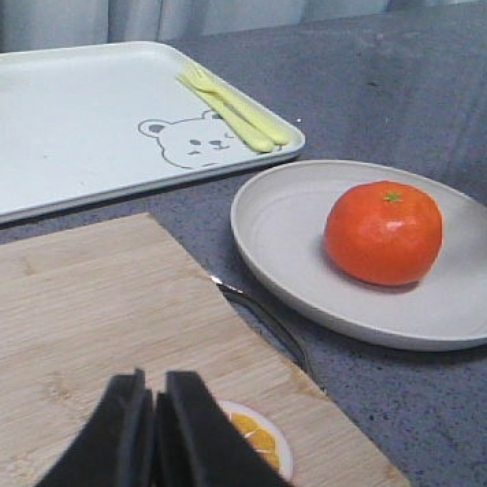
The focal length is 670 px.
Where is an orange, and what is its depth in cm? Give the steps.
Pixel: (382, 233)
Opposite edges: (327, 218), (440, 246)
Apparent size = sqrt((440 - 327)^2 + (246 - 218)^2) = 116 px
True size ≈ 7.0 cm
Distance = focal length * true size / apparent size = 670 * 7.0 / 116 = 40.4 cm
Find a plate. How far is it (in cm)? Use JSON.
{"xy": [483, 290], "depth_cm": 44.0}
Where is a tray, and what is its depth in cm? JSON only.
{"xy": [63, 127], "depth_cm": 57.3}
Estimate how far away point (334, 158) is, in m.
0.587
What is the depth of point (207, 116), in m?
0.619
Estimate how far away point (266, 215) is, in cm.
48.4
